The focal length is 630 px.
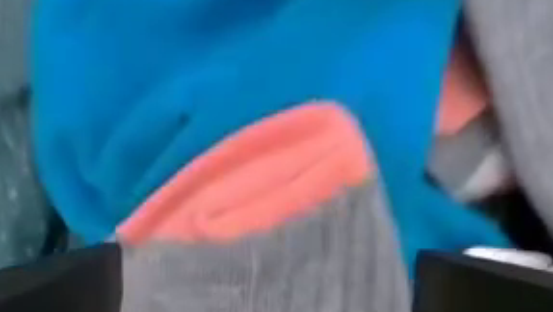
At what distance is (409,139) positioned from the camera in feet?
0.57

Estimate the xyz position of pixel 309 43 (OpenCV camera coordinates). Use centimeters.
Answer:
(0.8, -2.9, 16.4)

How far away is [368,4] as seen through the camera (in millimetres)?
167

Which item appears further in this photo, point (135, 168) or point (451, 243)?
point (451, 243)

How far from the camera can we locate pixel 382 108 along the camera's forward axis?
172 mm

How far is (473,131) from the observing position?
8.40 inches

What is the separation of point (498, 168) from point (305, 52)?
0.09 meters

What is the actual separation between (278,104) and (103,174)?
5.5 cm

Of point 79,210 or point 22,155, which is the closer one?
point 79,210

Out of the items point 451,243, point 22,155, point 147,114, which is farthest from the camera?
point 22,155

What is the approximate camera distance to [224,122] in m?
0.16

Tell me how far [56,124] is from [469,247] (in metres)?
0.14

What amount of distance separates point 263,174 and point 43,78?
79mm

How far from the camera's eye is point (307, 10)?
16.1 cm

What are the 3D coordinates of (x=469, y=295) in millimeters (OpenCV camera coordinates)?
(27, 20, 92)

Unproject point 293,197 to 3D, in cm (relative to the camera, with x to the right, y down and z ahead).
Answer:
(0.4, 1.0, 15.4)

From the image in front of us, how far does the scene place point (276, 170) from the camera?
0.508 ft

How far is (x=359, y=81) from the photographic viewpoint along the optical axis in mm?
169

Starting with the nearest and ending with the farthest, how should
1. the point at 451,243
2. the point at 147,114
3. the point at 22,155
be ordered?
the point at 147,114 → the point at 451,243 → the point at 22,155

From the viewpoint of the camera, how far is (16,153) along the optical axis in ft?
0.82

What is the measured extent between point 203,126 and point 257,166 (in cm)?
1.9

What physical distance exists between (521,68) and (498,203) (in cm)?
4.6

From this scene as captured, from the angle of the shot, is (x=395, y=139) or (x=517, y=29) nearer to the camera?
(x=395, y=139)
